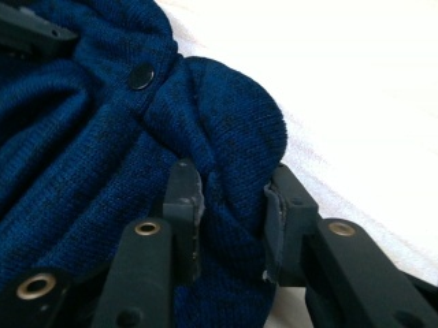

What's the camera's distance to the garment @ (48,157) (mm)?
The garment @ (48,157) sits 86 mm from the camera.
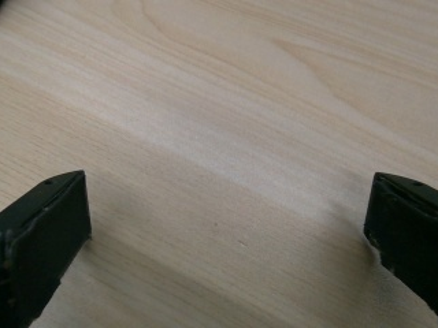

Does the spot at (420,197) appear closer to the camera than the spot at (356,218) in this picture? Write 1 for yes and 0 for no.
1
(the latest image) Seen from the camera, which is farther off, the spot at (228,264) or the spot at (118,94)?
For the spot at (228,264) versus the spot at (118,94), the deeper object is the spot at (118,94).
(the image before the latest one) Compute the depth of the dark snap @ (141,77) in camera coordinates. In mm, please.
Looking through the camera, the dark snap @ (141,77) is about 95 mm away.
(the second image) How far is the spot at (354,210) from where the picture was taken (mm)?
The spot at (354,210) sits 108 mm from the camera.
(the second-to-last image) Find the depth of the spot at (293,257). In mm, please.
The range from the camera to the spot at (293,257) is 75 mm.
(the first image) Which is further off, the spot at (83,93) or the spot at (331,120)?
In terms of distance to the camera, between the spot at (83,93) and the spot at (331,120) the larger belongs to the spot at (331,120).
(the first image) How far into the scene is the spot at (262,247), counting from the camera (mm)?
Seen from the camera, the spot at (262,247) lies at a depth of 83 mm.
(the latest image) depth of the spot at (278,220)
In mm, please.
The spot at (278,220) has a depth from the camera of 105 mm.
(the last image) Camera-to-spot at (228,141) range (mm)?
The depth of the spot at (228,141) is 115 mm.
